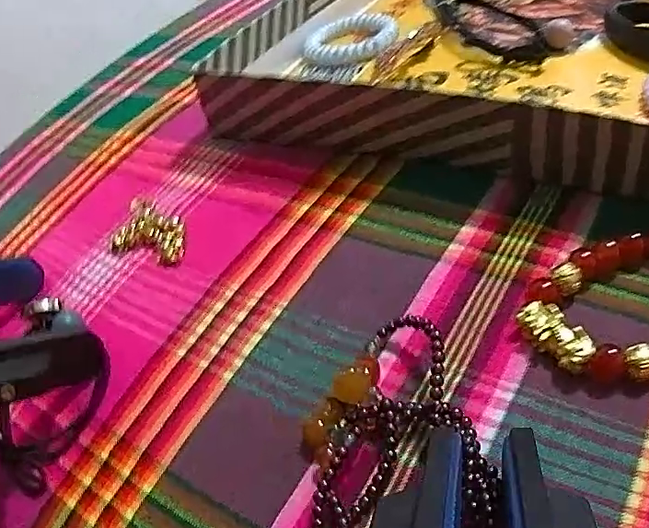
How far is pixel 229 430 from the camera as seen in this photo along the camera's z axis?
0.493ft

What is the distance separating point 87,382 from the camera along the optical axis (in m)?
0.17

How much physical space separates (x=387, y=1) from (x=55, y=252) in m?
0.26

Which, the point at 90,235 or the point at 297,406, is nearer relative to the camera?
the point at 297,406

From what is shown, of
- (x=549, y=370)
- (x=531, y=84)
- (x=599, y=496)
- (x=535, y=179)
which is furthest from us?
(x=531, y=84)

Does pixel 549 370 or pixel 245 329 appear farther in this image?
pixel 245 329

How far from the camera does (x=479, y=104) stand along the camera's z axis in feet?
0.58

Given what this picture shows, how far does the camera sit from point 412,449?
13.0 cm

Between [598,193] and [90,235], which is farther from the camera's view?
[90,235]

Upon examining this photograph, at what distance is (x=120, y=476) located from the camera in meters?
0.15

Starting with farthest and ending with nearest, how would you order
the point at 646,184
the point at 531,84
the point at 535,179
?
1. the point at 531,84
2. the point at 535,179
3. the point at 646,184

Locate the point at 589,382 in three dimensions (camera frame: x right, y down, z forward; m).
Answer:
(0.068, 0.031, 0.133)

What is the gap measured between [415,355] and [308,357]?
0.03m

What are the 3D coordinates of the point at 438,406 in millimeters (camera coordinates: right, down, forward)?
(28, 36, 136)

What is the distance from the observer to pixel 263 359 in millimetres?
165

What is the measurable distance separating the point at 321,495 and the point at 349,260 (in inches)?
3.22

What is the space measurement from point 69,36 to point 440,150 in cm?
137.1

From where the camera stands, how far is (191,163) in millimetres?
253

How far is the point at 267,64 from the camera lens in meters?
0.29

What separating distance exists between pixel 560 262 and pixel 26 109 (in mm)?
1407

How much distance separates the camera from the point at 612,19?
0.25 m

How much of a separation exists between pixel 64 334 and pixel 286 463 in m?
0.08

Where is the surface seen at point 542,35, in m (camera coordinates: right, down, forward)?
(0.103, -0.118, 0.254)
